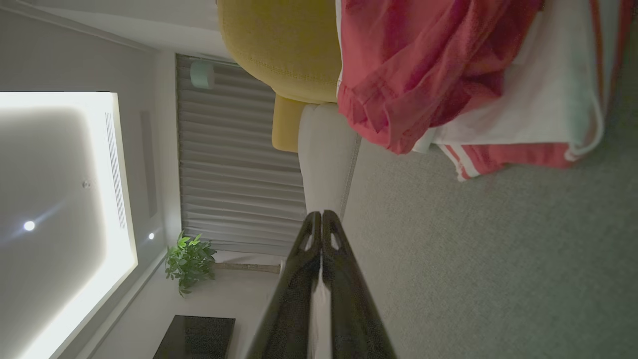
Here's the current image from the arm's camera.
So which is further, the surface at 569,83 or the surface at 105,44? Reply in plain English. Looks like the surface at 105,44.
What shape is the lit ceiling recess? The lit ceiling recess looks rectangular.
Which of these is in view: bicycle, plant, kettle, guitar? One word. Plant
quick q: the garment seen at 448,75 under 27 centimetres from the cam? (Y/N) Y
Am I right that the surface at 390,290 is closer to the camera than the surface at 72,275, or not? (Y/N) Y
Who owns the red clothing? Can't tell from the photo.
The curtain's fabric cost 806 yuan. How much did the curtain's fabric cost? The curtain's fabric cost 806 yuan.
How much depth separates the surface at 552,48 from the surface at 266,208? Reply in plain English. 408.3 centimetres, approximately.
